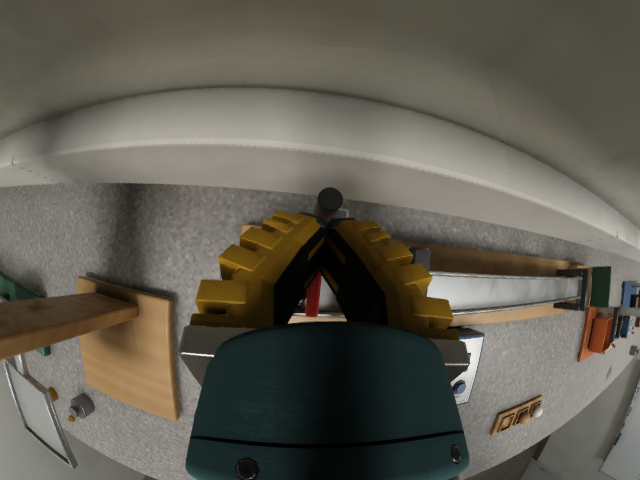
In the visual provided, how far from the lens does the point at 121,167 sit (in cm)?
18.1

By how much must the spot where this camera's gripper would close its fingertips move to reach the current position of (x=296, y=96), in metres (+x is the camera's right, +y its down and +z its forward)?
(-0.018, -0.106, 0.033)

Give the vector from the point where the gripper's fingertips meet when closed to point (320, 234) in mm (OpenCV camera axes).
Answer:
(-1, -9, -12)

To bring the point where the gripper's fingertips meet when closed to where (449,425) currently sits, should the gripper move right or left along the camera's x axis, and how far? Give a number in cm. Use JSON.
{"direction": "right", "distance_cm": 2.2}

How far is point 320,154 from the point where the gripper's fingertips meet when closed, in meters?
0.07

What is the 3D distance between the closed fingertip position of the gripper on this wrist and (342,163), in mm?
77

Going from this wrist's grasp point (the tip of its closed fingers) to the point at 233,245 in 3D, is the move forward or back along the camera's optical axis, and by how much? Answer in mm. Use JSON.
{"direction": "back", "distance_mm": 32}

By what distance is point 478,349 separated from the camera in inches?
11.11

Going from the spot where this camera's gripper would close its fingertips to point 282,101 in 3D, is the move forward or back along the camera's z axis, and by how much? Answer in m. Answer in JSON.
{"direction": "forward", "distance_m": 0.032}

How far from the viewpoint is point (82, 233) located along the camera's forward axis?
0.942 ft

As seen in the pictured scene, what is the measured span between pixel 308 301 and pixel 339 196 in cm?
7.3

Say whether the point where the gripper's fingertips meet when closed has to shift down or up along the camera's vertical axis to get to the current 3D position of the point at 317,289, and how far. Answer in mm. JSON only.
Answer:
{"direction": "down", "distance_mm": 25}

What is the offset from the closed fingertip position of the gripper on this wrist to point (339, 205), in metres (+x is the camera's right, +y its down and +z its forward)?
(0.007, -0.022, -0.005)

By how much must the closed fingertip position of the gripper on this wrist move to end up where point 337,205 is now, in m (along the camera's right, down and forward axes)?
(0.007, -0.022, -0.005)

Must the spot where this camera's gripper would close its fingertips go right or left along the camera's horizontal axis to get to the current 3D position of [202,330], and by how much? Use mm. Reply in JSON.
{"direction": "left", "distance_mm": 31}

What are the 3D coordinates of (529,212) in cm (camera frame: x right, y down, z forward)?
(22.8, -3.0, 19.9)

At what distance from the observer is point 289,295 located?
88 millimetres

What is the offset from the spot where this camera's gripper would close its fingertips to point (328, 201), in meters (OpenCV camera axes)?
(0.002, -0.024, -0.006)
